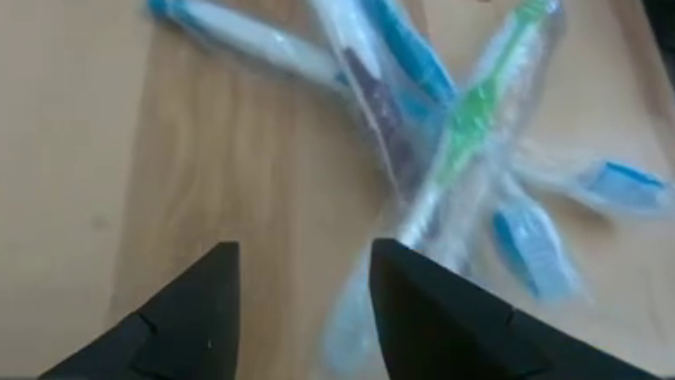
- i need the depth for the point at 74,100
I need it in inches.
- About 5.4 in.
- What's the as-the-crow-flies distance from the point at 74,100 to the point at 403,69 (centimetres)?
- About 9.9 cm.
